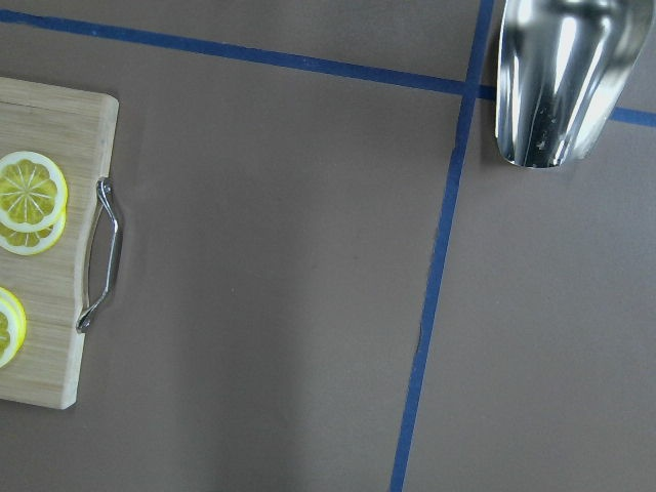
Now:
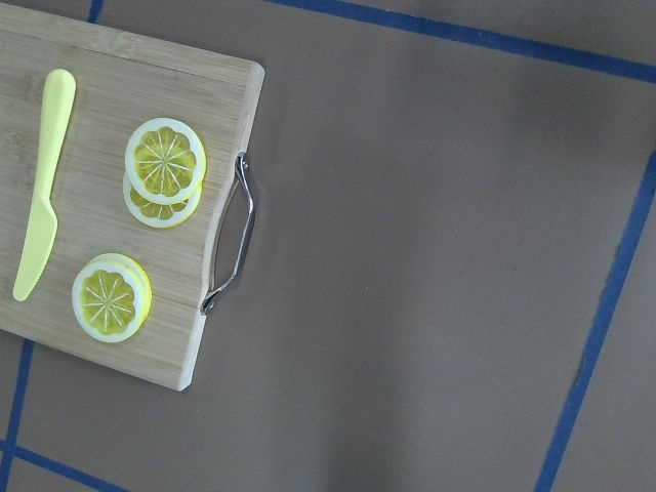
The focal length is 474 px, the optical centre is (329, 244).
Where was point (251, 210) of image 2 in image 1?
[117, 230]
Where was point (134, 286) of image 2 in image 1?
[7, 313]
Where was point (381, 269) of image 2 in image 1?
[244, 271]
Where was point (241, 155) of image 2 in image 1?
[101, 179]
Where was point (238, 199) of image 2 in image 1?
[104, 221]
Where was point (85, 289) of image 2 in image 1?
out of view
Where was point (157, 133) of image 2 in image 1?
[16, 166]
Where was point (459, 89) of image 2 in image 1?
[293, 108]
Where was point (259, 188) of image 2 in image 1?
[124, 209]
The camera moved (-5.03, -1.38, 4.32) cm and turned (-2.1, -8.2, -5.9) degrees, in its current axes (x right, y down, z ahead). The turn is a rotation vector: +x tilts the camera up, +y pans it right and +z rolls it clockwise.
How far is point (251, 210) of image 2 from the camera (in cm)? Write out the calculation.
In image 1: (117, 230)
Lens distortion: small
Without the rotation = (117, 230) rotated by (2.1, 8.2, 5.9) degrees = (197, 196)
Parallax in x = 197 − 251 = -54 px
Pixels from centre = 197 − 329 = -132 px
Depth = (focal length × move right − pixels from centre × move ahead) / parallax = (474 × (-5.03) − (-132) × 4.32) / (-54) = (-2384.22 − (-570.24)) / (-54) = -1813.98 / (-54) = 33.6 cm
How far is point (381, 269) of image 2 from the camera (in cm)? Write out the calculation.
In image 1: (244, 271)
Lens distortion: small
Without the rotation = (244, 271) rotated by (2.1, 8.2, 5.9) degrees = (311, 248)
Parallax in x = 311 − 381 = -70 px
Pixels from centre = 311 − 329 = -18 px
Depth = (focal length × move right − pixels from centre × move ahead) / parallax = (474 × (-5.03) − (-18) × 4.32) / (-70) = (-2384.22 − (-77.76)) / (-70) = -2306.46 / (-70) = 32.9 cm
